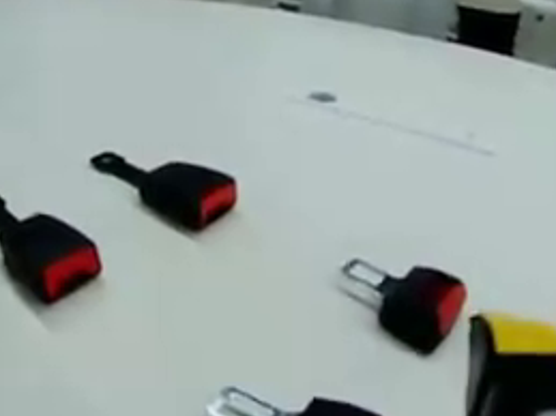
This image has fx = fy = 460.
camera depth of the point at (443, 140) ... 531 mm.
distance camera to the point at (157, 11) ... 1105 mm.
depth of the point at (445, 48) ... 969 mm.
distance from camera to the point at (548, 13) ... 2301 mm.
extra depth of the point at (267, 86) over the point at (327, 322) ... 356 mm.
